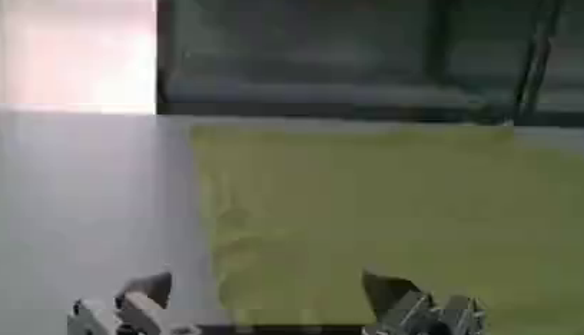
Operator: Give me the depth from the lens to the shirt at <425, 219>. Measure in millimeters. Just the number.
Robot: 429
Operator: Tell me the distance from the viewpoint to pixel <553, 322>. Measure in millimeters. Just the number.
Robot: 305
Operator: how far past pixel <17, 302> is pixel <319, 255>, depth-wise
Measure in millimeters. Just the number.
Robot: 90
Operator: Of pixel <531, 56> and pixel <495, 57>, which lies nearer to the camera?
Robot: pixel <531, 56>
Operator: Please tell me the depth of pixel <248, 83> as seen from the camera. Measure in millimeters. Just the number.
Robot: 1247
